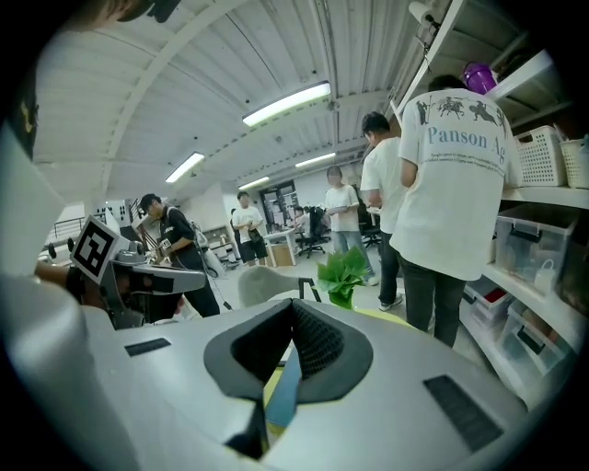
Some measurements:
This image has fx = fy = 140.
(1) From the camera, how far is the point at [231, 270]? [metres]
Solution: About 3.55 m
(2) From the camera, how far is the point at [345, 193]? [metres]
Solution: About 1.56 m
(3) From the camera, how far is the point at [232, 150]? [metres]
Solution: About 2.79 m
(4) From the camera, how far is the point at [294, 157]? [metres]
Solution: About 4.18 m
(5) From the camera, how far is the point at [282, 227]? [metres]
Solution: About 3.44 m
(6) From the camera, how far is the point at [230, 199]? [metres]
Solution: About 4.51 m
